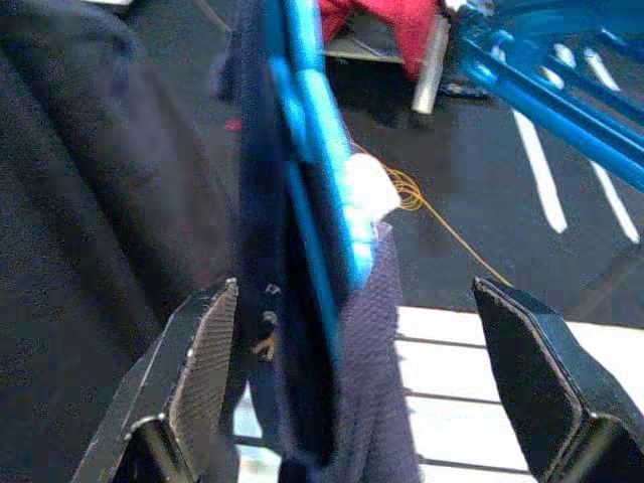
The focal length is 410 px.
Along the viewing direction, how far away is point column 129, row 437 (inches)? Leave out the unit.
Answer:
2.5
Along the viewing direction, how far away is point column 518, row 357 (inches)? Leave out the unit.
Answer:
3.3
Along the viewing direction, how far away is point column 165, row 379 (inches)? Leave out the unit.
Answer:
2.8
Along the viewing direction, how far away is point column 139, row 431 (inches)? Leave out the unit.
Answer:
2.5
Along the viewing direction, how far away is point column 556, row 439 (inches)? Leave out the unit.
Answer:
2.8
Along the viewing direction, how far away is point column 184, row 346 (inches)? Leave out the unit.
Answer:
3.1
